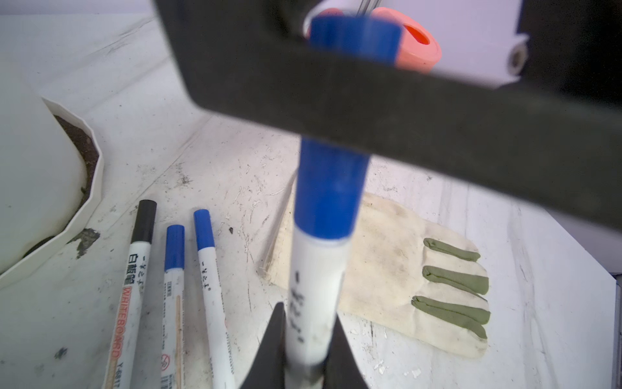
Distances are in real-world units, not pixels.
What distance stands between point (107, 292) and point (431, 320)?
0.28 m

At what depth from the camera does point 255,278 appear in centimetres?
19.5

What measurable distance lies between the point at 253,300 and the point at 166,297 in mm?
65

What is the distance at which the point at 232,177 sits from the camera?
23.4cm

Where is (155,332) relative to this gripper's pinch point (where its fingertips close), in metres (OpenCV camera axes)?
(-0.109, 0.045, 0.065)

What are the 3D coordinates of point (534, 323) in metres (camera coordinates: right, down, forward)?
(0.280, 0.150, 0.266)

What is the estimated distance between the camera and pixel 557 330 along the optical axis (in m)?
0.27

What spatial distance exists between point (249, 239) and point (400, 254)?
163 mm

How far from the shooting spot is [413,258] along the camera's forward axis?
9.60 inches

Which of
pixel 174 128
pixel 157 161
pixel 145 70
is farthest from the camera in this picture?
pixel 145 70

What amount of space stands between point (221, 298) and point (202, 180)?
0.362ft

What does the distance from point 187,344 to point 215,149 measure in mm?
171

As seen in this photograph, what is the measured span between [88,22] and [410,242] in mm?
465

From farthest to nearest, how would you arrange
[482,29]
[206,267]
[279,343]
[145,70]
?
[482,29] > [145,70] > [206,267] > [279,343]

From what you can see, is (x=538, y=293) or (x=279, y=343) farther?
(x=538, y=293)

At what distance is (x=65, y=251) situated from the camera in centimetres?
16.4

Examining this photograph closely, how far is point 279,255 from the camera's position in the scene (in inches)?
7.76

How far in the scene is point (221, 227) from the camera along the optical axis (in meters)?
0.21

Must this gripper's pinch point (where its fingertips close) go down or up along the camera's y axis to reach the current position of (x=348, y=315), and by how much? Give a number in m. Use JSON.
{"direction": "down", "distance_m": 0.057}

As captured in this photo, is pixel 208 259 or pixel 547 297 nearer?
pixel 208 259

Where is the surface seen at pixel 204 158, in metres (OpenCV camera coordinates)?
(-0.107, -0.033, 0.234)

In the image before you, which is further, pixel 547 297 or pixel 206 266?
pixel 547 297

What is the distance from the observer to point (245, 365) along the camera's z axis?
16.6cm

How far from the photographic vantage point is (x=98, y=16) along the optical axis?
279 millimetres

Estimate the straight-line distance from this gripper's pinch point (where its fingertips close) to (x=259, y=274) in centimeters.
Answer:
11.3

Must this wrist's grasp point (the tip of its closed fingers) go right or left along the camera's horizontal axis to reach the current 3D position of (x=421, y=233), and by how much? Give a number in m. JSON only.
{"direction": "right", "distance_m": 0.143}

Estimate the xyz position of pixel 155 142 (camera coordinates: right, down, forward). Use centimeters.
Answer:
(-15.4, -4.7, 22.5)
